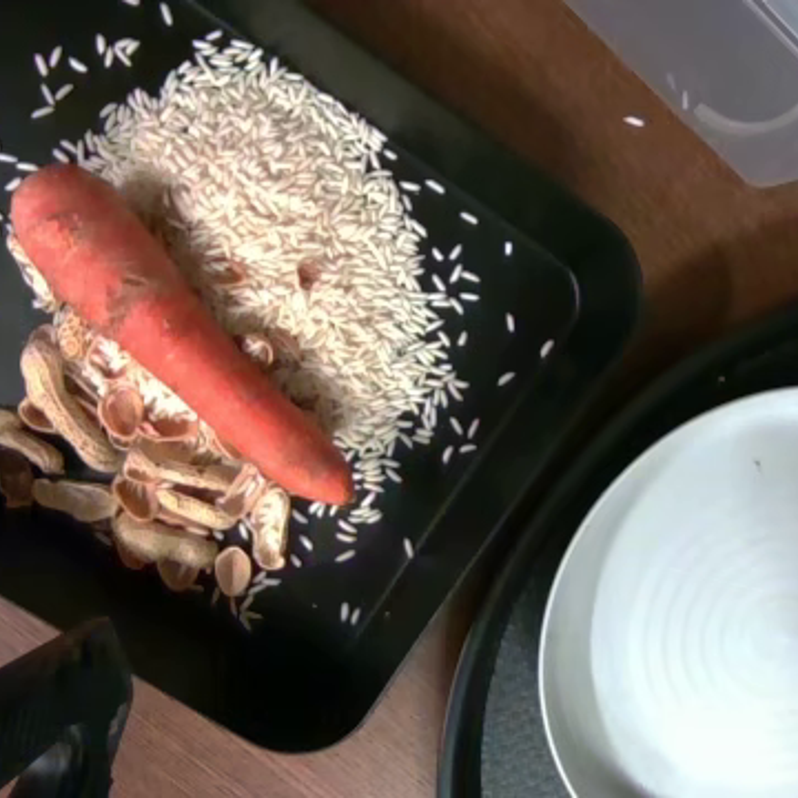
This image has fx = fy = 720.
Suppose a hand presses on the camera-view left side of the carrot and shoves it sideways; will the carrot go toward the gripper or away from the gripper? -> toward the gripper
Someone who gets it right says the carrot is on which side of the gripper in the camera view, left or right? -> left
